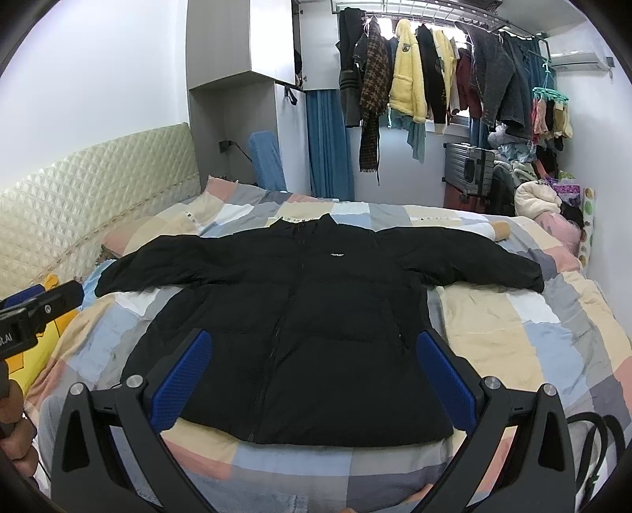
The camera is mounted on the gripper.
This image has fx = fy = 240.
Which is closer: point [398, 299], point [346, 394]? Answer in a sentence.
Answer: Of point [398, 299] and point [346, 394], the lower depth value goes to point [346, 394].
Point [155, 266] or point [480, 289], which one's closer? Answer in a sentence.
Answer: Of point [480, 289] and point [155, 266], nearest the camera position is point [480, 289].
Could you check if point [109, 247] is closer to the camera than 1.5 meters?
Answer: Yes
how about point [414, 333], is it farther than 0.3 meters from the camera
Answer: Yes
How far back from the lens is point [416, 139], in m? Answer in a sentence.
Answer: In camera coordinates, point [416, 139] has a depth of 1.588 meters.
